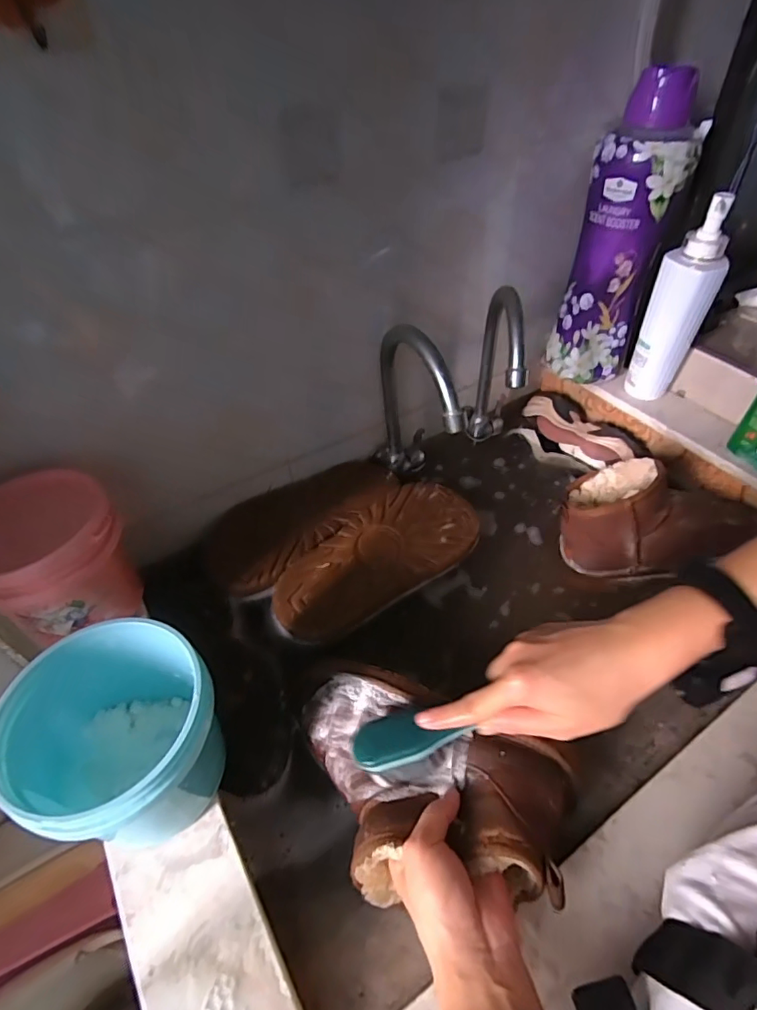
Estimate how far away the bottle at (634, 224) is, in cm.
65.2
